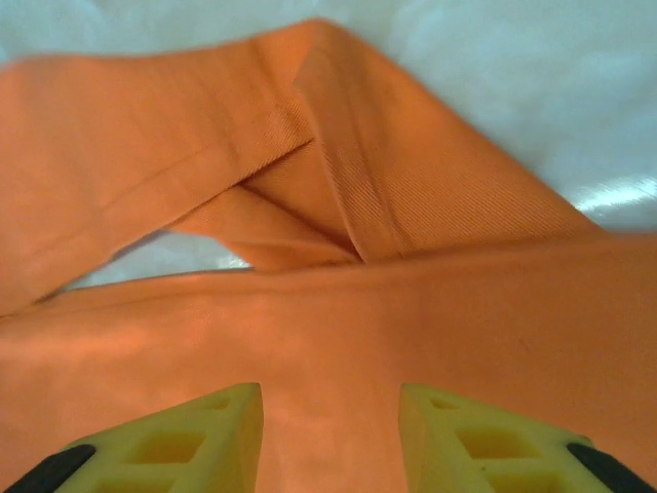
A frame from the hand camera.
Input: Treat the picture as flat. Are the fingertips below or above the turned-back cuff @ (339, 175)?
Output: Below.
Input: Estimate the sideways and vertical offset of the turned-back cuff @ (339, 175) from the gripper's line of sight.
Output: 0.2 in right, 0.9 in up.
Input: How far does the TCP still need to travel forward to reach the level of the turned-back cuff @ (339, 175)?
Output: 4.3 in.
